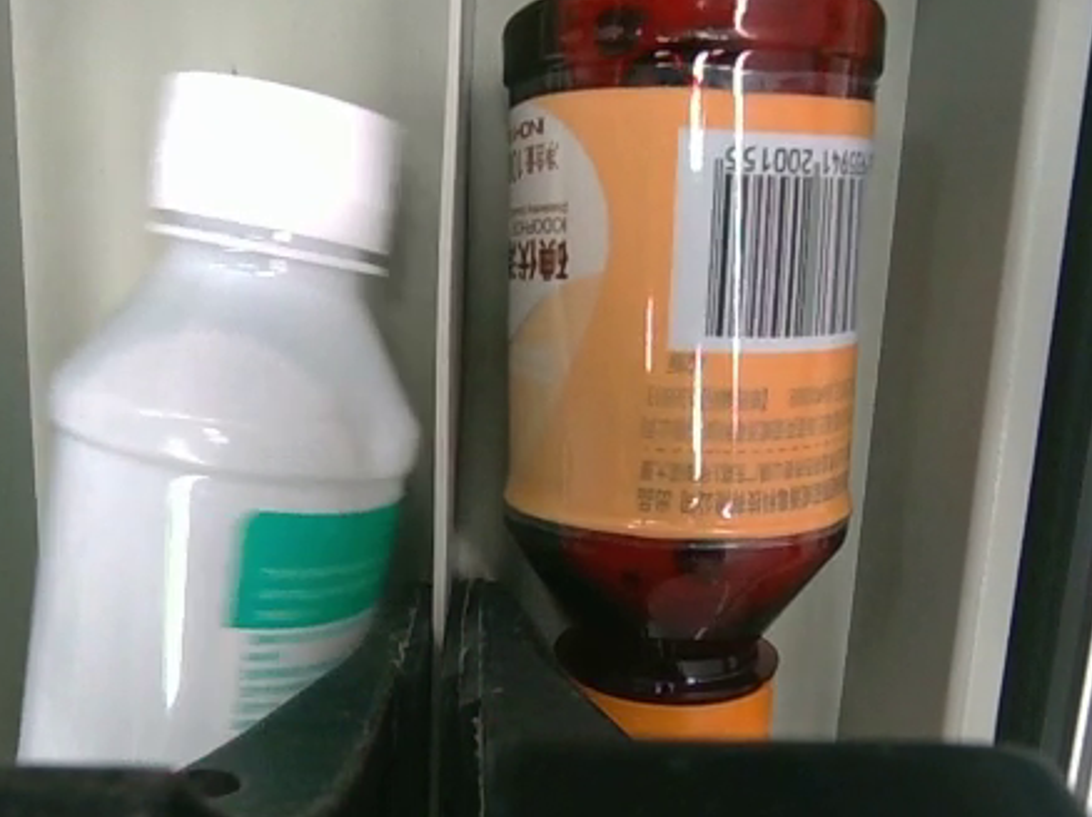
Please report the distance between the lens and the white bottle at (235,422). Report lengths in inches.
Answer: 4.4 inches
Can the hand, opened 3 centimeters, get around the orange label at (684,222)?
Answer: no
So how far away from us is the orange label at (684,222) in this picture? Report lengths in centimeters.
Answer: 10.6 centimeters
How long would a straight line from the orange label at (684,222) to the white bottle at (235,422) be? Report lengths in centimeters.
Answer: 5.5 centimeters
